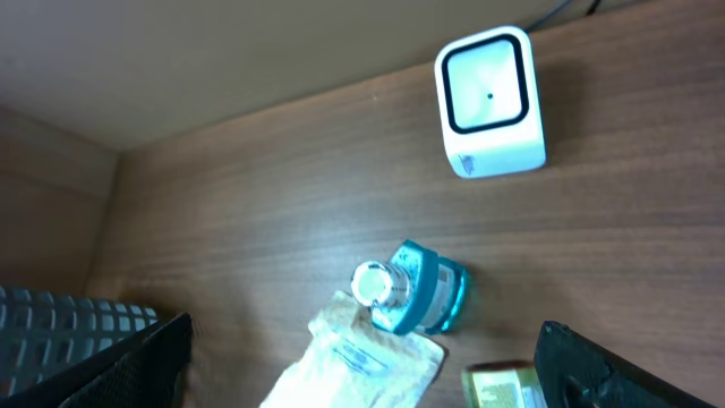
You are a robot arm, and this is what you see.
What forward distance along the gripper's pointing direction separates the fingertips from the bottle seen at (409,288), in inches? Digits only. 5.4
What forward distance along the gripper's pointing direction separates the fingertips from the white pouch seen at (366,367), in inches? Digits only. 7.9
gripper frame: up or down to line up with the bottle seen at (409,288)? down
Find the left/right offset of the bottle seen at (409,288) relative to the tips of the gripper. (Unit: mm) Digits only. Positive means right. +35
